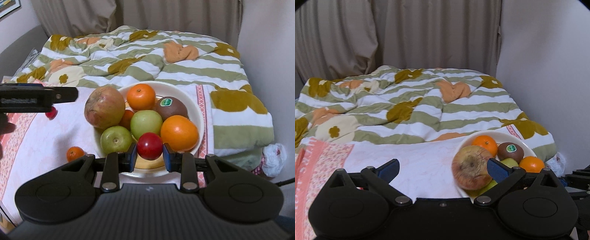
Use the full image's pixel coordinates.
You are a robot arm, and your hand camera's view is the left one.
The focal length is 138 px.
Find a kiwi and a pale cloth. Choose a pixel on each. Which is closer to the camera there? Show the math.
Kiwi: pixel (171, 108), depth ≈ 23.1 cm
Pale cloth: pixel (55, 133), depth ≈ 27.6 cm
Depths: 23.1 < 27.6
Answer: kiwi
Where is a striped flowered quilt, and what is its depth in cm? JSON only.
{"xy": [147, 61], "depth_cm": 67.4}
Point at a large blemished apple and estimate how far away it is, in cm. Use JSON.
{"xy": [104, 107], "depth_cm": 19.7}
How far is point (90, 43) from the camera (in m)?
0.93
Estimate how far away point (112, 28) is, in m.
1.15
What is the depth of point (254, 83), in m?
0.72
